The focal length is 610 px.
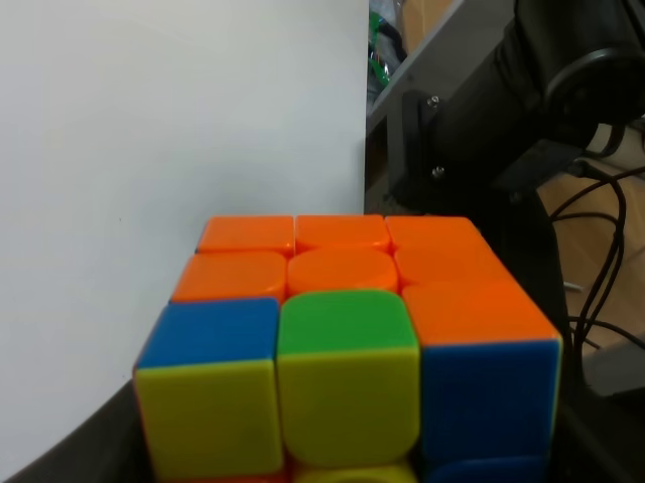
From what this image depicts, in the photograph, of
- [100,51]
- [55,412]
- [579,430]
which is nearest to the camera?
[579,430]

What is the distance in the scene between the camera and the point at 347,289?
9.5 cm

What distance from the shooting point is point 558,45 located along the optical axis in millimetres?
326

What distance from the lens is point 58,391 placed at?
1.092 ft

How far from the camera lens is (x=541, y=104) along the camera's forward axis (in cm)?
36.1

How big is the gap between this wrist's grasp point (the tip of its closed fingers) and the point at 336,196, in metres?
0.38

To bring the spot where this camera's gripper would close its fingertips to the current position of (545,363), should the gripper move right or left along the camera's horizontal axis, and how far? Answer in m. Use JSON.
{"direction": "right", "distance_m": 0.024}

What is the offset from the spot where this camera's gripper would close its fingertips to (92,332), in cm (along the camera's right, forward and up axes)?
(-13.8, 23.6, -2.4)

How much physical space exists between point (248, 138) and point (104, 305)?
178 mm

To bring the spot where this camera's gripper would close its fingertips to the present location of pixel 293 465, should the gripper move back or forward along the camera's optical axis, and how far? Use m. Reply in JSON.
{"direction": "back", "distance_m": 0.035}

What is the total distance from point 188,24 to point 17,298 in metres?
0.27

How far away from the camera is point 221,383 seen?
0.255 feet

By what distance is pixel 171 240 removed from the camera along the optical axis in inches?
16.01

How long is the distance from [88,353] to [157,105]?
194 millimetres

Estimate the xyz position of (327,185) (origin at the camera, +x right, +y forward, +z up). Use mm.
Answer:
(1, 495, 46)

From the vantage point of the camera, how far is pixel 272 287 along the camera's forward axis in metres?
0.10

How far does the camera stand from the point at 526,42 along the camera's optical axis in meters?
0.36

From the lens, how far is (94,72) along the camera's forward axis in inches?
17.32

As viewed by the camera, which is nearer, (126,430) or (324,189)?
(126,430)

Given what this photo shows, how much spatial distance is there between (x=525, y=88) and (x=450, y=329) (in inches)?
12.75

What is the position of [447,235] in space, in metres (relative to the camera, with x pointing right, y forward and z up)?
(0.023, 0.114, 0.001)

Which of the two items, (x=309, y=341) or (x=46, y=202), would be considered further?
(x=46, y=202)

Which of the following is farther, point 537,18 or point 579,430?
point 537,18

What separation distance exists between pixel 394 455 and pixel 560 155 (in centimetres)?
38.2

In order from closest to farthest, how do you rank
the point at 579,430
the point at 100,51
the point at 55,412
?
1. the point at 579,430
2. the point at 55,412
3. the point at 100,51

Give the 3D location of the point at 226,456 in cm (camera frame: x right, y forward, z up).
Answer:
(-1.3, 8.0, -2.8)
